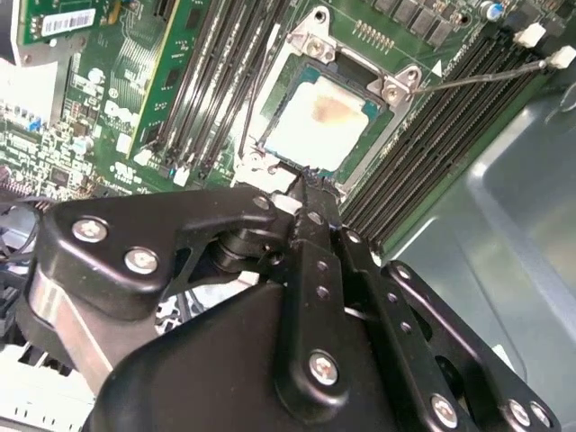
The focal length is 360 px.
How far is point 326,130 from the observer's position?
0.644 ft

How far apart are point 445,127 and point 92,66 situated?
0.644ft

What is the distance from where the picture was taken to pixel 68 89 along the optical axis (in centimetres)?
20.0

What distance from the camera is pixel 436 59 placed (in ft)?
0.591

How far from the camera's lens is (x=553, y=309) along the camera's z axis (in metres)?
0.135

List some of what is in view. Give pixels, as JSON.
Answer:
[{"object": "thin wire lever", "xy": [489, 77]}]

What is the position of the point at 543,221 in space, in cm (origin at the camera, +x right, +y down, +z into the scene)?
(11.4, 0.3, 15.7)

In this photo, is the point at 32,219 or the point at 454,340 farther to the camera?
the point at 32,219

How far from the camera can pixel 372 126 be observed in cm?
20.1

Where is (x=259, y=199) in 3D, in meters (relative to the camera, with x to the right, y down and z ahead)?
(-0.009, -0.005, 0.119)

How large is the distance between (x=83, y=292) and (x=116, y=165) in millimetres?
181

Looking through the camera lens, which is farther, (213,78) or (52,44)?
(213,78)

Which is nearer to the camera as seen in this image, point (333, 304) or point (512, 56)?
point (333, 304)

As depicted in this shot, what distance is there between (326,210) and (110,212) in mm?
86

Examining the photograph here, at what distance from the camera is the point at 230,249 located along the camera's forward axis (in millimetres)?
108

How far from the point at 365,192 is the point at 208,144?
0.101 meters

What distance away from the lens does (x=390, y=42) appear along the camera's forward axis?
0.580ft

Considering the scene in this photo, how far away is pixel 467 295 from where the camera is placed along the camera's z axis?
175 millimetres
